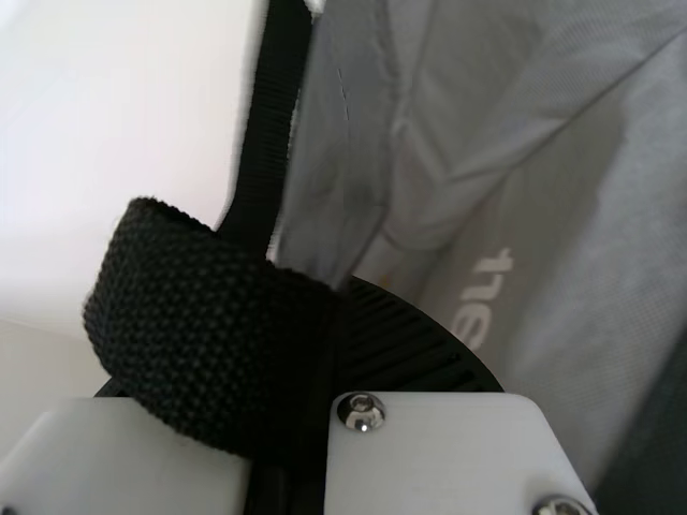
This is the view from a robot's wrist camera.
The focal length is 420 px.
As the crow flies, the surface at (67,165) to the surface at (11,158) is 4.3 cm.
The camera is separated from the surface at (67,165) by 38.8 cm.
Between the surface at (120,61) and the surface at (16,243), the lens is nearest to the surface at (120,61).
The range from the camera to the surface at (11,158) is 37.3 cm.
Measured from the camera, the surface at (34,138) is 36.0 cm away.
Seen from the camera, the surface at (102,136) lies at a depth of 36.9 cm.
